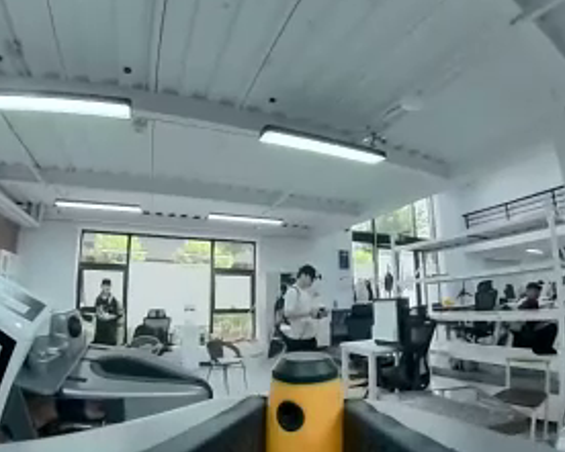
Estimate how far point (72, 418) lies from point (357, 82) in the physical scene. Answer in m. 2.64 m.
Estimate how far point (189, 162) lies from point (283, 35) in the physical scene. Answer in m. 2.27 m.
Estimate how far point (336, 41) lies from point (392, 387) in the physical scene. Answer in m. 2.96 m.
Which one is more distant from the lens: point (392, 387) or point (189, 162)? Point (189, 162).
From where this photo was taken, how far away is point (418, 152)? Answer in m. 3.44 m.
